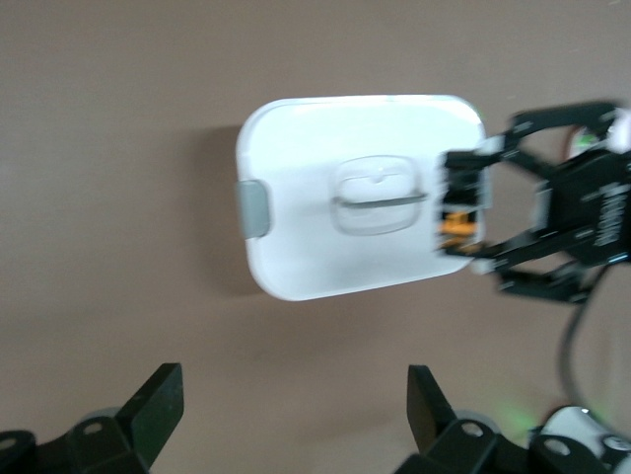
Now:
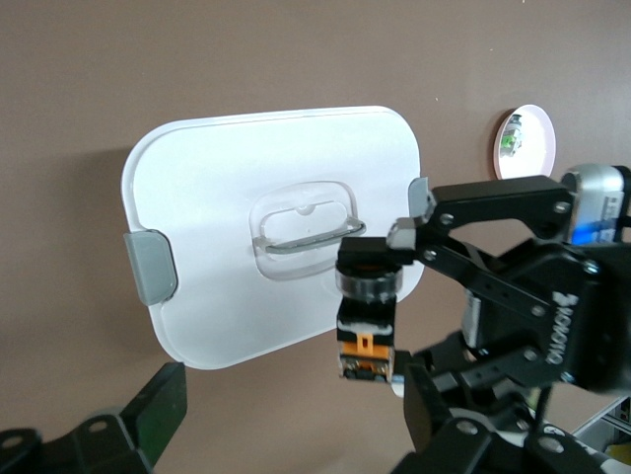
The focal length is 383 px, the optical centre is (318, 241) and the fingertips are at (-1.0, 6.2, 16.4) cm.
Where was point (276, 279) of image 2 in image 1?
[350, 234]
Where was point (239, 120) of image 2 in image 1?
[332, 101]
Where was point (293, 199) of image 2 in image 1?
[367, 169]
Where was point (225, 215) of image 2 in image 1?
[313, 174]
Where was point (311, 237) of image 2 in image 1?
[381, 201]
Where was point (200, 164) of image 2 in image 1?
[298, 132]
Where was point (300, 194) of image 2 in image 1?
[373, 165]
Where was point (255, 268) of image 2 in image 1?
[333, 221]
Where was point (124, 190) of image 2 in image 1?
[238, 150]
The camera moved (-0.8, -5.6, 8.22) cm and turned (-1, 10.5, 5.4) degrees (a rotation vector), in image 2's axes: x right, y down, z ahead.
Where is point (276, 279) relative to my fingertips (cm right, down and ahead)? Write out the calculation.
Same point in image 1: (350, 234)
Lens distortion: small
Corrected for the turn = (350, 234) rotated by (1, -10.5, -5.4) degrees = (279, 228)
Shift in y = 228 - 279 = -51 px
Pixels from centre = 228 - 241 = -13 px
Depth = (focal length * move down - pixels from centre * move ahead) / shift = (383 * (-5.6) - (-13) * 8.22) / (-51) = (-2144.8 - (-106.86)) / (-51) = -2037.94 / (-51) = 40.0 cm
Right of the camera = (x - centre x) * depth / focal length = (276 - 318) * 40.0 / 383 = -4.4 cm
Down from the camera = (y - centre y) * depth / focal length = (279 - 241) * 40.0 / 383 = 4.0 cm
Offset = (right, down, depth) - fingertips = (-4.4, 4.0, 40.0) - (-1.0, 6.2, 16.4) = (-3.4, -2.2, 23.6) cm
Between the fingers? no
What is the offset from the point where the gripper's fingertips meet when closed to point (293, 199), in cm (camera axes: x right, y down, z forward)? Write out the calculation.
Same point in image 1: (367, 169)
Lens distortion: small
Corrected for the turn = (367, 169) rotated by (1, -10.5, -5.4) degrees = (289, 161)
Shift in y = 161 - 199 = -38 px
Pixels from centre = 161 - 241 = -80 px
Depth = (focal length * move down - pixels from centre * move ahead) / shift = (383 * (-5.6) - (-80) * 8.22) / (-38) = (-2144.8 - (-657.6)) / (-38) = -1487.2 / (-38) = 39.1 cm
Right of the camera = (x - centre x) * depth / focal length = (293 - 318) * 39.1 / 383 = -2.6 cm
Down from the camera = (y - centre y) * depth / focal length = (199 - 241) * 39.1 / 383 = -4.3 cm
Offset = (right, down, depth) - fingertips = (-2.6, -4.3, 39.1) - (-1.0, 6.2, 16.4) = (-1.6, -10.5, 22.7) cm
Between the fingers? no
